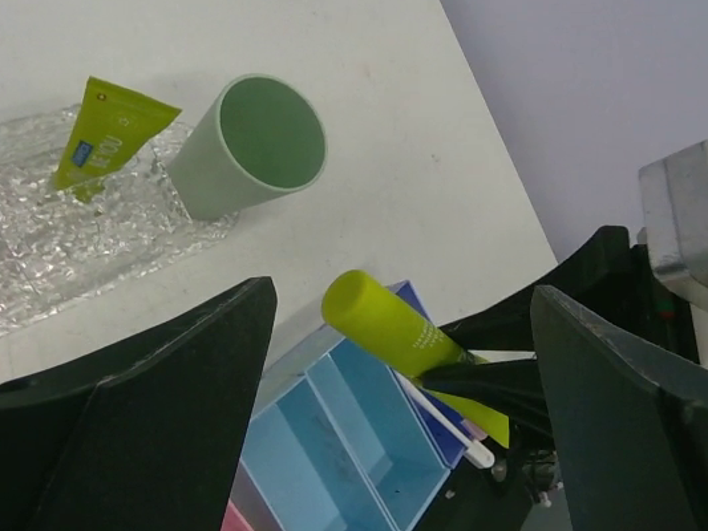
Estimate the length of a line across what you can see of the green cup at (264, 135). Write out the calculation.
Actual size ≈ 12.6 cm
Endpoints: (168, 167), (317, 118)
Size in pixels = √((317 - 168)² + (167 - 118)²) = 157 px
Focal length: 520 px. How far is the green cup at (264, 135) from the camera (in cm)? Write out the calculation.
Distance = focal length × actual size / size in pixels = 520 × 12.6 / 157 = 41.7 cm
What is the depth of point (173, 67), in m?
0.464
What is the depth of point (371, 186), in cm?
60.5
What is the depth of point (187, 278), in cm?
42.9
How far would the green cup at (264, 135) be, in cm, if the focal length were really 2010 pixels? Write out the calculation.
Distance = focal length × actual size / size in pixels = 2010 × 12.6 / 157 = 161.3 cm
